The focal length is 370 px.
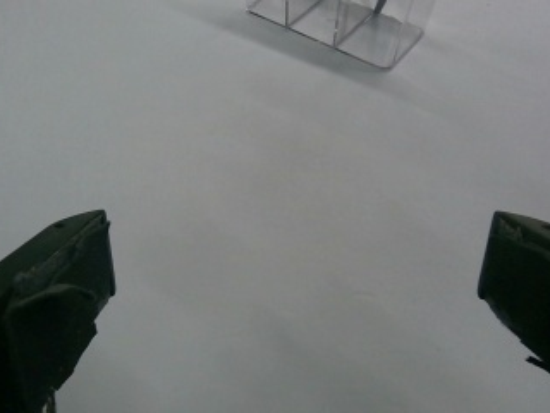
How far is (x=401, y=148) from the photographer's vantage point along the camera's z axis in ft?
0.72

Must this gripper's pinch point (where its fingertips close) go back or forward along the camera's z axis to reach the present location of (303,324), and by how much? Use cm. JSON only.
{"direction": "forward", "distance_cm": 5.5}

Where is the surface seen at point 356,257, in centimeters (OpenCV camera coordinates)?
(4.0, 2.5, 18.4)

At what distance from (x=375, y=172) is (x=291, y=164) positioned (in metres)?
0.05

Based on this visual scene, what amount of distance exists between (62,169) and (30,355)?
0.611ft

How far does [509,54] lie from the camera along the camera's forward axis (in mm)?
263

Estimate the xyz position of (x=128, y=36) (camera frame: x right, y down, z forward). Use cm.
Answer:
(-11.3, -13.1, 28.2)

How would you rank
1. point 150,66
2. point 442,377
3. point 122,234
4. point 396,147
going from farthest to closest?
point 150,66 > point 396,147 > point 122,234 > point 442,377

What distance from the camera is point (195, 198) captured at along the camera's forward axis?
20.3cm

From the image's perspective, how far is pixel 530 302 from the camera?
0.249 ft

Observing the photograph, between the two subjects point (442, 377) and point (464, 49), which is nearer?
point (442, 377)

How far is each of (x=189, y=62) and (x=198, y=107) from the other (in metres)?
0.05

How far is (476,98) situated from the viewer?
0.24 m

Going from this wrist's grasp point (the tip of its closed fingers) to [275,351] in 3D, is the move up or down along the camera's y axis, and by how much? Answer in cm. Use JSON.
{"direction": "down", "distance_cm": 5.7}

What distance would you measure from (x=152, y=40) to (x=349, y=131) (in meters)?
0.17

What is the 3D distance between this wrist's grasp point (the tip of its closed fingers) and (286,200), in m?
0.09

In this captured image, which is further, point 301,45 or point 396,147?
point 301,45

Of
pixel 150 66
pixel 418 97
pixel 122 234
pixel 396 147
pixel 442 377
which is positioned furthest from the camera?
pixel 150 66

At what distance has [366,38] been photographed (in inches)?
9.63

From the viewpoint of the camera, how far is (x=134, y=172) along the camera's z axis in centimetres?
21.4

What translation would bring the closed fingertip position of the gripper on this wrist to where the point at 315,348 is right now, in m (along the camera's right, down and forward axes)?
(0.013, 0.055, 0.050)

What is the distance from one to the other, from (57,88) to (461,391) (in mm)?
295

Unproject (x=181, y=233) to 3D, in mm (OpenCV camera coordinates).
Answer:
(-49, 14, 193)

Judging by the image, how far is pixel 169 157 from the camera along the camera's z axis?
22.0 cm

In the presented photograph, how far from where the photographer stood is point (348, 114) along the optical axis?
0.23m

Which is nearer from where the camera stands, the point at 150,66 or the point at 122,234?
the point at 122,234

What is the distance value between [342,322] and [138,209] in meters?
0.12
